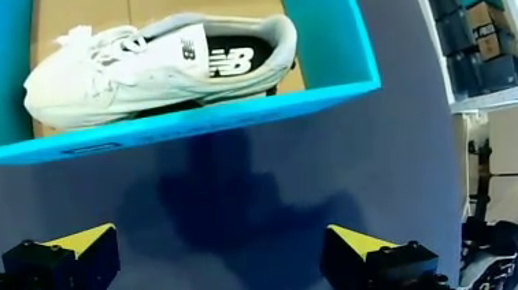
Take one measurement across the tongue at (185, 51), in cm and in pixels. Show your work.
True span ≈ 5.5 cm
Edge pixels: (145, 51), (207, 51)
Span in the image = 207 - 145 = 62 px
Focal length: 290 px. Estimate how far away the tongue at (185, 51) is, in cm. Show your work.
Depth = focal length × true span / span in the image = 290 × 5.5 / 62 = 25.7 cm
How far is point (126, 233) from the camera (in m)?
0.314
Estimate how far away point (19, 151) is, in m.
0.179
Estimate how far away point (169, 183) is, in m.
0.330
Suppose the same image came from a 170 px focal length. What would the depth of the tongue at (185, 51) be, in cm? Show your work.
Depth = focal length × true span / span in the image = 170 × 5.5 / 62 = 15.1 cm
